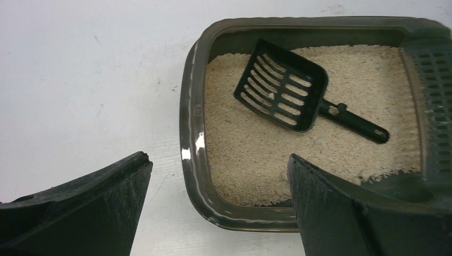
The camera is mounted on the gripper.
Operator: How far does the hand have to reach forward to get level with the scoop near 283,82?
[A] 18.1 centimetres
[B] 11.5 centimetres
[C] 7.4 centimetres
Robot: [A] 18.1 centimetres
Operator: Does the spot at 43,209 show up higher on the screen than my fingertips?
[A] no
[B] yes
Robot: [A] no
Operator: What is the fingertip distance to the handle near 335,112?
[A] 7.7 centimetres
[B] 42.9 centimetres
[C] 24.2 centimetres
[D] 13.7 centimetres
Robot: [C] 24.2 centimetres
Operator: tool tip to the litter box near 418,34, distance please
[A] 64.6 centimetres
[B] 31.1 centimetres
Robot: [B] 31.1 centimetres
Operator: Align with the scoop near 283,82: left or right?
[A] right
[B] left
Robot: [A] right
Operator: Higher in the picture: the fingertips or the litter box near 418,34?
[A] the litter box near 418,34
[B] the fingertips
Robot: [A] the litter box near 418,34
